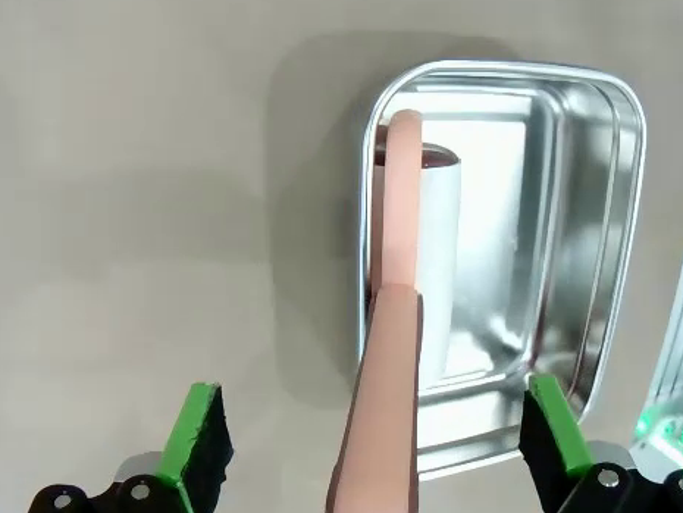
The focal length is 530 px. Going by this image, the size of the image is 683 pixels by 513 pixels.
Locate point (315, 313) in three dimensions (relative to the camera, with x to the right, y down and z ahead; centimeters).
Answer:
(-1.3, 2.7, 25.5)

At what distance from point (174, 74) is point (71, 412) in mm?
173

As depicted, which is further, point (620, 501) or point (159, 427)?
point (159, 427)

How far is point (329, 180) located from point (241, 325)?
80 millimetres

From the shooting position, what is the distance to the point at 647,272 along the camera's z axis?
304 millimetres

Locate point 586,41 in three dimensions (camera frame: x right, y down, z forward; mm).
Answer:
(125, -110, 238)

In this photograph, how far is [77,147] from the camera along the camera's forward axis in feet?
0.660

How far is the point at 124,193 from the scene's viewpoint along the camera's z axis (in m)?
0.213

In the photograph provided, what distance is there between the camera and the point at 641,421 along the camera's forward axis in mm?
583

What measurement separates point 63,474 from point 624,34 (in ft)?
1.279

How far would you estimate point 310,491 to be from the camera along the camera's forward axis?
29.7 cm

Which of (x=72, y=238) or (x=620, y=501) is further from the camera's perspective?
(x=72, y=238)

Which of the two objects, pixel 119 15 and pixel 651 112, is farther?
pixel 651 112

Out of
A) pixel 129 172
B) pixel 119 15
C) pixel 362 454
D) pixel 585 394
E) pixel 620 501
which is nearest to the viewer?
pixel 620 501

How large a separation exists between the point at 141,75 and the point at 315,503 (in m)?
0.253

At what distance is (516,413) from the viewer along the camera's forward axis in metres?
0.273

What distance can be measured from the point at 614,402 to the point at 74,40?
0.392 metres

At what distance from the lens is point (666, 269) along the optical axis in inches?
12.14

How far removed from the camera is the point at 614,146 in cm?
21.2

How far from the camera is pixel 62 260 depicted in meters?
0.216

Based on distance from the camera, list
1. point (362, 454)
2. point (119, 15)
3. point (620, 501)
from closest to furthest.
point (620, 501) < point (362, 454) < point (119, 15)

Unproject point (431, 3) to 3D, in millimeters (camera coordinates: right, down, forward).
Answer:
(39, -111, 215)

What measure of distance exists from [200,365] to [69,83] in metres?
0.143
